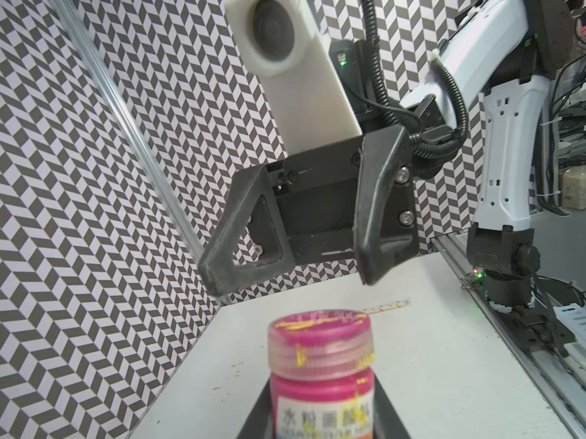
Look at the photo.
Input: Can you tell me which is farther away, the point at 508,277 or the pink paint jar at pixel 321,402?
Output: point at 508,277
